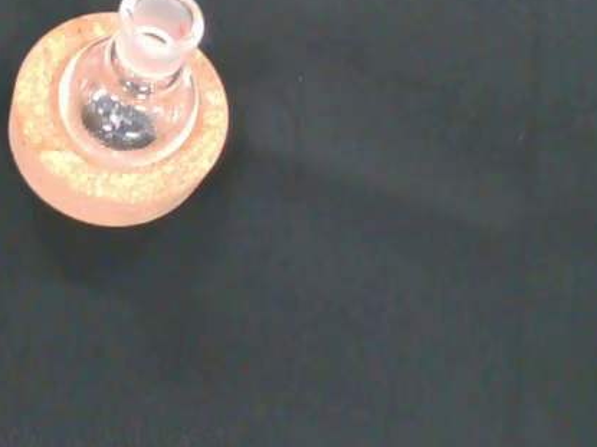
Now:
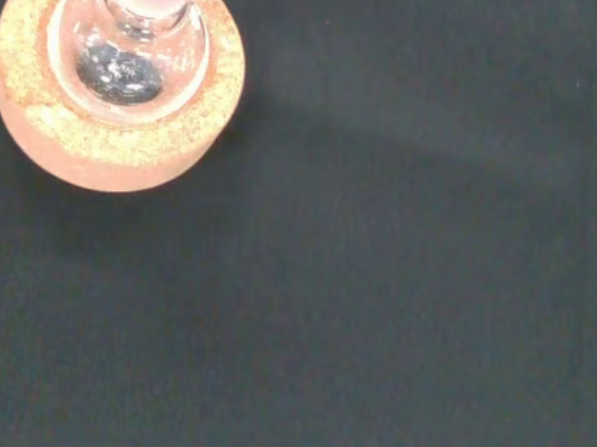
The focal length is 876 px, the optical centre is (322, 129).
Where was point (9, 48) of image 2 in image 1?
[25, 101]
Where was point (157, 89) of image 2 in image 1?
[152, 137]
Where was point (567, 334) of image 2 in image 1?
[510, 358]
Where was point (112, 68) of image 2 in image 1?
[113, 118]
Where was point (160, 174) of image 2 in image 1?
[153, 210]
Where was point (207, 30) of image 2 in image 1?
[197, 87]
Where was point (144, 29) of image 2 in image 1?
[142, 86]
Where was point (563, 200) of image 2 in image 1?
[507, 239]
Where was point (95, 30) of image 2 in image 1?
[101, 87]
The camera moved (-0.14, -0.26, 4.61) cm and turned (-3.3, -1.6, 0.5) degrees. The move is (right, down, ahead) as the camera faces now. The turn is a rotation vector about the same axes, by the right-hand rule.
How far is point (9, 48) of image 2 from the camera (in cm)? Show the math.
Match in image 1: (25, 101)
Lens distortion: small
Corrected for the turn = (25, 101) rotated by (3.3, 1.6, -0.5) degrees = (51, 53)
Parallax in x = 51 - 9 = 42 px
Pixels from centre = 51 - 322 = -271 px
Depth = (focal length × move right - pixels from centre × move ahead) / parallax = (876 × (-0.14) - (-271) × 4.61) / 42 = (-122.64 - (-1249.31)) / 42 = 1126.67 / 42 = 26.8 cm
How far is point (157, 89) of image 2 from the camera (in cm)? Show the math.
Match in image 1: (152, 137)
Lens distortion: small
Corrected for the turn = (152, 137) rotated by (3.3, 1.6, -0.5) degrees = (177, 88)
Parallax in x = 177 - 157 = 20 px
Pixels from centre = 177 - 322 = -145 px
Depth = (focal length × move right - pixels from centre × move ahead) / parallax = (876 × (-0.14) - (-145) × 4.61) / 20 = (-122.64 - (-668.45)) / 20 = 545.81 / 20 = 27.3 cm
